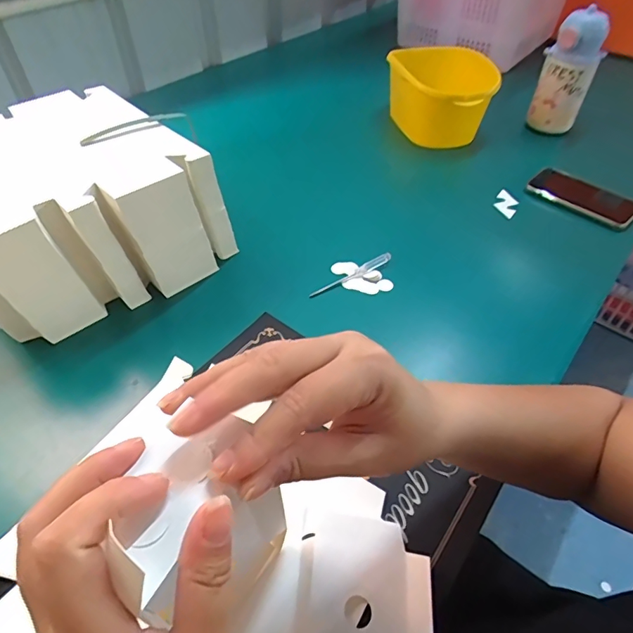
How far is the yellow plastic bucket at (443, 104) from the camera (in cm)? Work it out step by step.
Opposite edges: (389, 84), (501, 84)
Actual span ≈ 19.9 cm
Span in pixels = 501 − 389 = 112 px
Focal length ≈ 460 px
Distance = focal length × actual span / span in pixels = 460 × 19.9 / 112 = 81.7 cm
